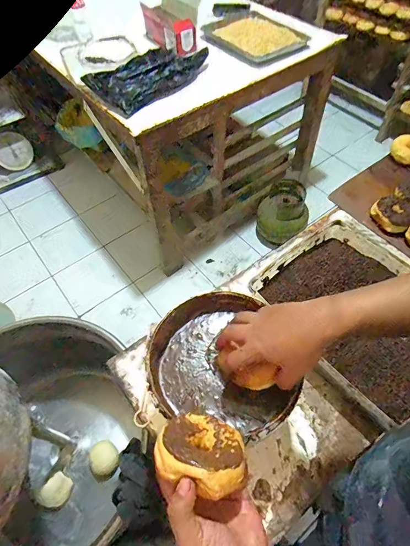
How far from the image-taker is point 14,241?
2.031 metres

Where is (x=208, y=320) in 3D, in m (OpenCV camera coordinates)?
(0.006, 0.076, 0.560)

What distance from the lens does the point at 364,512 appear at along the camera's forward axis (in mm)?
328

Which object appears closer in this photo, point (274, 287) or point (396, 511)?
point (396, 511)

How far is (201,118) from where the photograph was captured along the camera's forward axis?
4.941 ft

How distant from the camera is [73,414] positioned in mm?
1003

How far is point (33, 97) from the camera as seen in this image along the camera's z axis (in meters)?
2.221

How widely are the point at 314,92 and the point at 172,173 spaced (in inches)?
31.55

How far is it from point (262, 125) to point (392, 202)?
4.020ft

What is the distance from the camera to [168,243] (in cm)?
171.8

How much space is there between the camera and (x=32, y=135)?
7.726 feet

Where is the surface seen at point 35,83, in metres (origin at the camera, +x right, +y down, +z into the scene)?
(-1.063, -1.191, 2.168)

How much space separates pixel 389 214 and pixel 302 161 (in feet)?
4.310

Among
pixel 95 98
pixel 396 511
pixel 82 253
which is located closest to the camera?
pixel 396 511

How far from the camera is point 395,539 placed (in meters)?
0.277

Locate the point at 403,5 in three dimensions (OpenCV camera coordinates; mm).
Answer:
(1107, -1495, 1926)

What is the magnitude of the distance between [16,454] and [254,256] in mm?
1442

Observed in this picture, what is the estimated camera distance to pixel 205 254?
179.9cm

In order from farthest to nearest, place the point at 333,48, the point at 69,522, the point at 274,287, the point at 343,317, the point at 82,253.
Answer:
the point at 82,253 > the point at 333,48 > the point at 69,522 > the point at 274,287 > the point at 343,317

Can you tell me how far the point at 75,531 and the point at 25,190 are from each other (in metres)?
2.016

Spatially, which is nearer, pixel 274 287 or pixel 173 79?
pixel 274 287

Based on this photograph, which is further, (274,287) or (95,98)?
(95,98)

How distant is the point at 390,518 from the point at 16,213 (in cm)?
235.5
